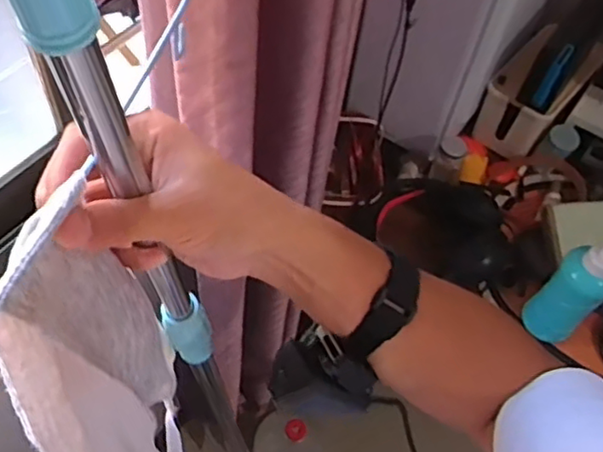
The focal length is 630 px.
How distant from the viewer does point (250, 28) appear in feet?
1.717

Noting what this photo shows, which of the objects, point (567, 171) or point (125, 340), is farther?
point (567, 171)

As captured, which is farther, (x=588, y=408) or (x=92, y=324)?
(x=588, y=408)

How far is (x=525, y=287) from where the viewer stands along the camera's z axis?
94.8 cm

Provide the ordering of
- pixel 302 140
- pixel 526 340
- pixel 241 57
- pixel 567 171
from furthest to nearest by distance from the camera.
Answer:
pixel 567 171 > pixel 302 140 > pixel 241 57 > pixel 526 340

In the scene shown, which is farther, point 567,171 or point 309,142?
point 567,171

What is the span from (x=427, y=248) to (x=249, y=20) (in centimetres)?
59.9

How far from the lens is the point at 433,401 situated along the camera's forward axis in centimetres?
39.6

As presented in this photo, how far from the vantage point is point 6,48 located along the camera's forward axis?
59.0 cm

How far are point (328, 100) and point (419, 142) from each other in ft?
1.295

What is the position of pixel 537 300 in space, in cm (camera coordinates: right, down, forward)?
(33.0, 10.7, 89.4)

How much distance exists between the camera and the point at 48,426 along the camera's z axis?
304mm

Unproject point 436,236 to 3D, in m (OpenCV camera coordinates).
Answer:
(0.215, 0.018, 1.023)

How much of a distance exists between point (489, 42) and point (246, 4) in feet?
1.772

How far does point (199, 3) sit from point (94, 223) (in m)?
0.292

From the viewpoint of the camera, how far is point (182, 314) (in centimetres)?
41.0

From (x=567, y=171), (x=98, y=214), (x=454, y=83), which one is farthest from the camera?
(x=567, y=171)

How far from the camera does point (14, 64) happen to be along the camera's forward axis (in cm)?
60.5

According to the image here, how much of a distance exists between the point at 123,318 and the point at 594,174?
3.347 feet

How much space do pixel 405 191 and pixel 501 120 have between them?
0.694 feet

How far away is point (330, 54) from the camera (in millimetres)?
652

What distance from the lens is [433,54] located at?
36.19 inches

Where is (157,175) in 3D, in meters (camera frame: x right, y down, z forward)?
(-0.069, -0.023, 0.294)
